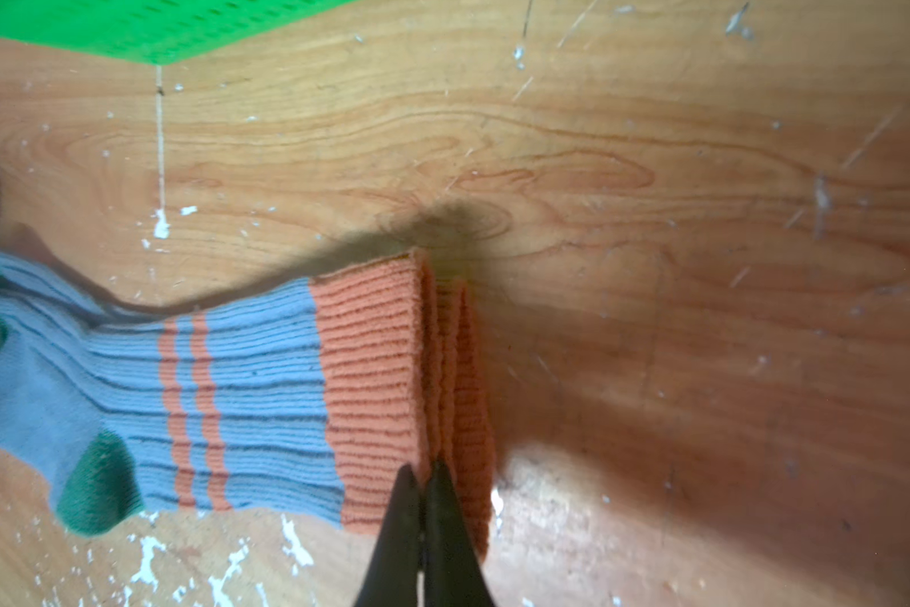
Q: Is the argyle sock located at (x=258, y=401) left or right of the gripper, and by how much (cm)? Reply in plain English.
A: About 6.4 centimeters to the left.
Q: Compute the depth of the argyle sock located at (x=258, y=401) in camera coordinates. (Unit: cm) Reply in plain English.
A: Looks like 14.7 centimeters.
